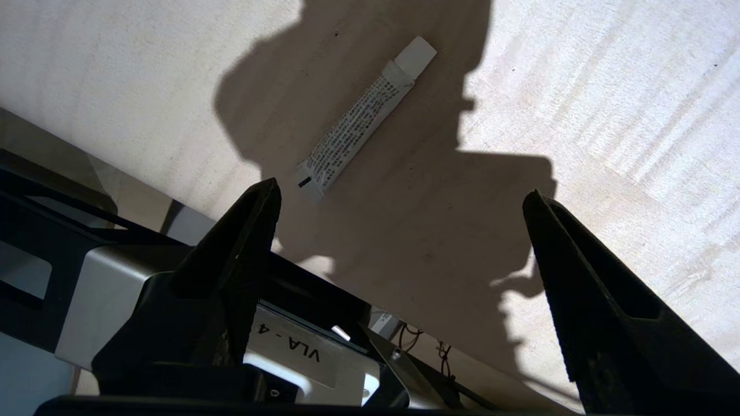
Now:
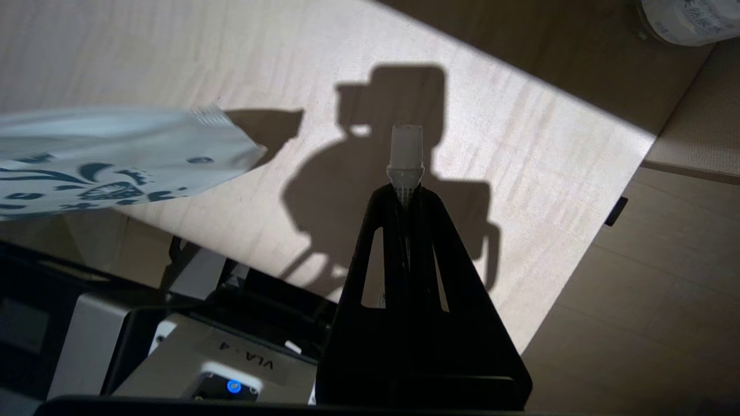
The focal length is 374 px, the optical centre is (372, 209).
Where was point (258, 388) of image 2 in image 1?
[305, 390]
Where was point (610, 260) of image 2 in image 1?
hidden
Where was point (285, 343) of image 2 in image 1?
[332, 327]
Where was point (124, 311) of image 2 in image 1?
[144, 274]
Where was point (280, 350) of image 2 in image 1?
[325, 334]
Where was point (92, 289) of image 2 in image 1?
[106, 243]
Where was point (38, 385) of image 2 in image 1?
[46, 334]
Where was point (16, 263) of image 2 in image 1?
[7, 198]
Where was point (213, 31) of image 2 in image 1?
out of view
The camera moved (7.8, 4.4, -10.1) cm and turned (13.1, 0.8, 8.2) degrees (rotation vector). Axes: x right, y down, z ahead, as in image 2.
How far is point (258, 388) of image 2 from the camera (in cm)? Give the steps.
In image 1: (305, 390)
Lens distortion: small
Without the rotation = (305, 390) rotated by (-13.1, -0.8, -8.2) degrees = (326, 522)
Disparity in y = 522 − 388 = 134 px
Pixels from centre = 522 − 209 = 313 px
Depth = (focal length × move down − pixels from centre × move ahead) / disparity = (374 × 4.4 − 313 × (-10.1)) / 134 = (1645.6 − (-3161.3)) / 134 = 4806.9 / 134 = 35.9 cm
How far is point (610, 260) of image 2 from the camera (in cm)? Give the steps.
In image 1: hidden, so can't triangulate
Depth ≈ 106.1 cm
